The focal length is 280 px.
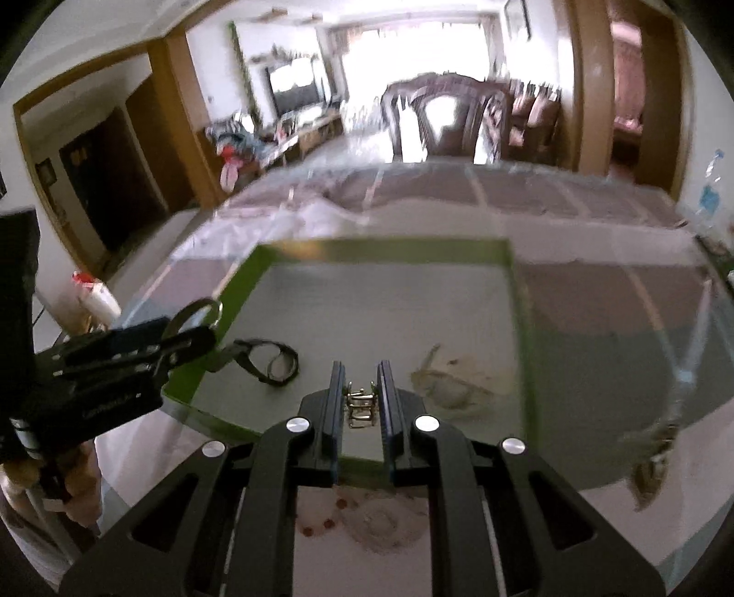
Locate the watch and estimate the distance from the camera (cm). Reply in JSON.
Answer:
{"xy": [271, 363], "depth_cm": 26.6}

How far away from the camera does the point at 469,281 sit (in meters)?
0.261

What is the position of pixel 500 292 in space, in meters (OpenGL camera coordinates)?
(0.126, 0.006, -0.239)

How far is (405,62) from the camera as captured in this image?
3.828 m

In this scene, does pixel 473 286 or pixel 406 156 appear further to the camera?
pixel 406 156

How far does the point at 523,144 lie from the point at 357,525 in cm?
266.0

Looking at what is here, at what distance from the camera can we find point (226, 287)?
266mm

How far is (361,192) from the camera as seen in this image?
0.526 meters

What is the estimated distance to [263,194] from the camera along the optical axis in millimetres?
631

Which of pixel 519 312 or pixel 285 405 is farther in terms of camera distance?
pixel 285 405

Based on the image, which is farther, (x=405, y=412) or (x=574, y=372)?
(x=574, y=372)

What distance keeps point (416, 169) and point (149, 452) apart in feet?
2.257

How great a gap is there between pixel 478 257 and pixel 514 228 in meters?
0.140

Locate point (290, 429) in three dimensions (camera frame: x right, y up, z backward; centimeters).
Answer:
(-2.1, -3.8, -7.4)

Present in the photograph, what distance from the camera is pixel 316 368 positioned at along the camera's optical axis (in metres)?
0.257

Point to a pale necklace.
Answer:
(454, 381)

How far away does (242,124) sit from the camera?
2.833 metres

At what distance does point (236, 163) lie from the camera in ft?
8.316

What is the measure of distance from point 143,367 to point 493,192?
54.3cm
